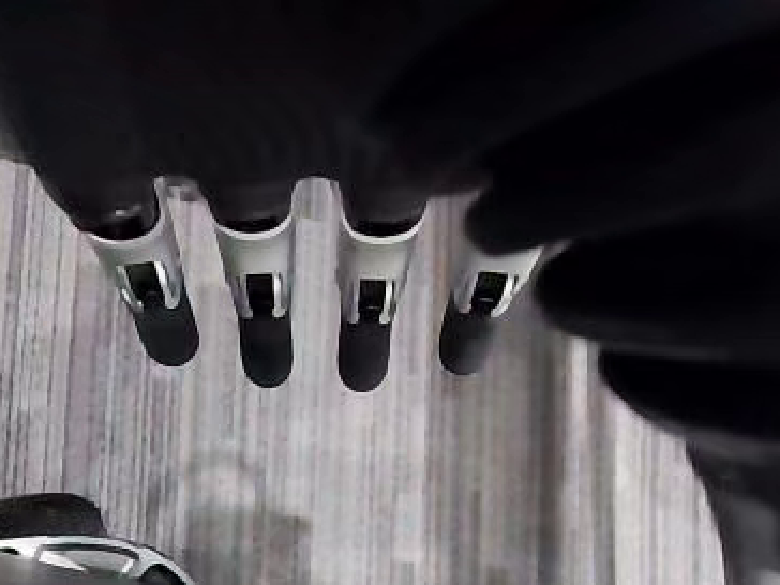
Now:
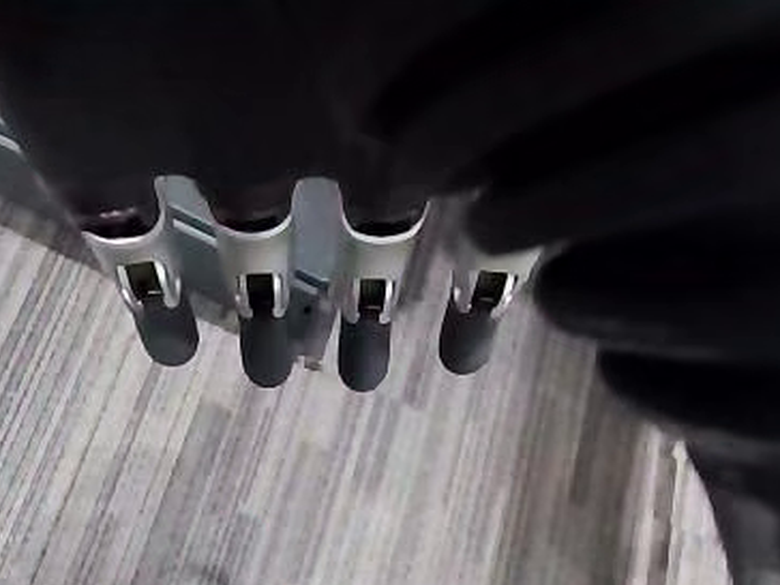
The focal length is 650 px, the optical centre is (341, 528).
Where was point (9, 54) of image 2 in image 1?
on the gripper
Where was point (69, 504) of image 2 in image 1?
out of view
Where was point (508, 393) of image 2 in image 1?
hidden
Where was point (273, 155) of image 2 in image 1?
on the gripper
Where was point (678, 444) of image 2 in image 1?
hidden
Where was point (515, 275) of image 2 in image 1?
on the gripper
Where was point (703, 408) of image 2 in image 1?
on the gripper
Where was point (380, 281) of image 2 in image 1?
on the gripper
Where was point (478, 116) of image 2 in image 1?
on the gripper
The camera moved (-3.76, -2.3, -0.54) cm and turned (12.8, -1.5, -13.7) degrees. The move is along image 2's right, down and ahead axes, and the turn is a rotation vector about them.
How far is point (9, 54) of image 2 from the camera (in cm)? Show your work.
Match in image 1: it moves with the camera, so can't triangulate
Depth ~ 6.5 cm
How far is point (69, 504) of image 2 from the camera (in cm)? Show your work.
Match in image 1: out of view, so can't triangulate
Depth ~ 55.6 cm
